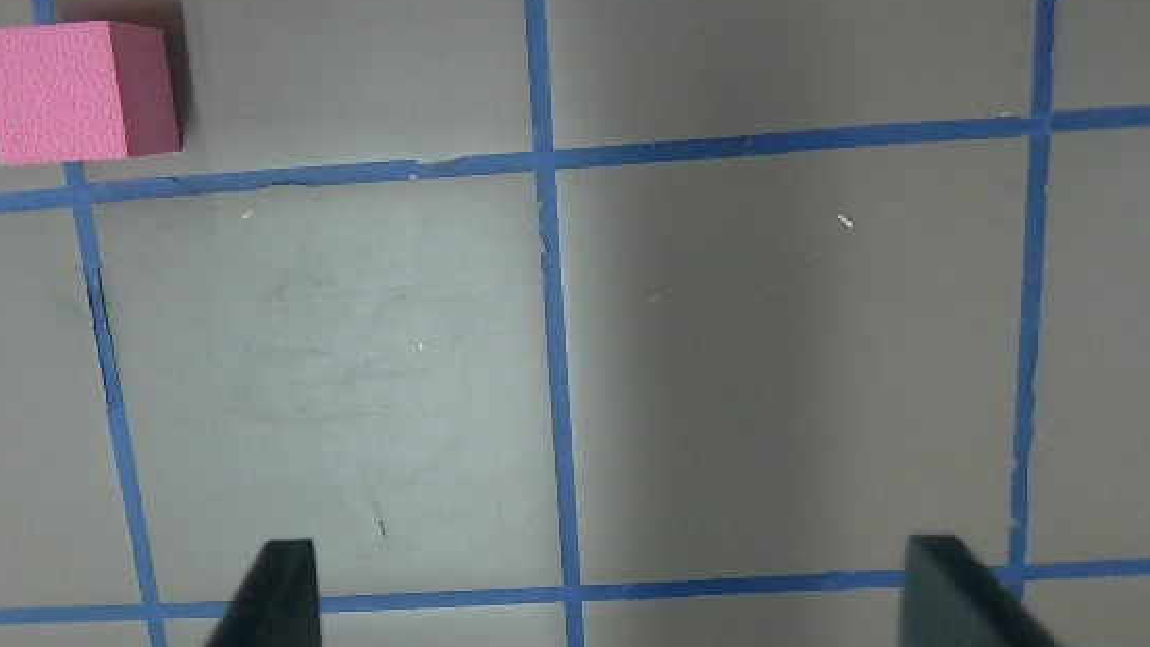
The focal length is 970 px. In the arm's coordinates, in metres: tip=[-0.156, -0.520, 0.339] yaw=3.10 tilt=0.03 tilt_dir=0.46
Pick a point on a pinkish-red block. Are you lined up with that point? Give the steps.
Pinkish-red block: at (75, 90)
Spot straight below the gripper: (595, 242)
Gap right in the image ~ -0.229 m
Gap up in the image ~ 0.080 m
Image right, in the arm's axes = (cos(yaw), sin(yaw)) = (cos(3.10), sin(3.10)) = (-0.999, 0.042)
Image up, in the arm's axes = (-sin(yaw), cos(yaw)) = (-0.042, -0.999)
Move = gap right * image right + gap up * image up = -0.229 * (-0.999, 0.042) + 0.080 * (-0.042, -0.999) = (0.225, -0.090) m
New position = tip + move = (-0.156, -0.520) + (0.225, -0.090) = (0.069, -0.610) m
Length of the move = sqrt(0.225**2 + (-0.090)**2) = 0.242 m
Lined up (within 0.02 m)? 0.242 >= 0.02, so no
